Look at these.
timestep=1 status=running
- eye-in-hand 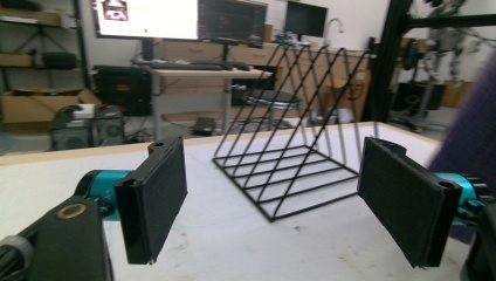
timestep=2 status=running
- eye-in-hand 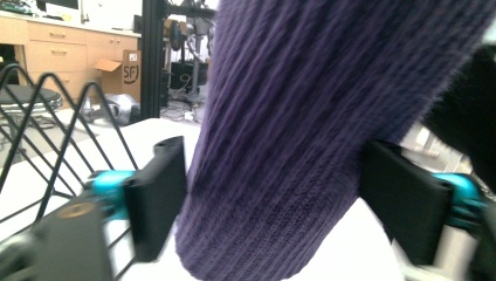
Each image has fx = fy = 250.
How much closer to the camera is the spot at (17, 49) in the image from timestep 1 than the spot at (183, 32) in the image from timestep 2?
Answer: 1.11 m
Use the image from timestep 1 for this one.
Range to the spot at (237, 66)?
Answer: 1.81 m
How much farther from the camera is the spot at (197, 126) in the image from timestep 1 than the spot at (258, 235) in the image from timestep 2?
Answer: 2.28 m
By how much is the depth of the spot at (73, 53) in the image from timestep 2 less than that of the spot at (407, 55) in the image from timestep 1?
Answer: 0.87 m
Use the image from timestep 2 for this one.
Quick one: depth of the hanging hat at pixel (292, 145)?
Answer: 0.09 m
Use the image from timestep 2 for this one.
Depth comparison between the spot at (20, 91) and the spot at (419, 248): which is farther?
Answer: the spot at (20, 91)
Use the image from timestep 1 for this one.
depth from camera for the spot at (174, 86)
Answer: 2.37 m
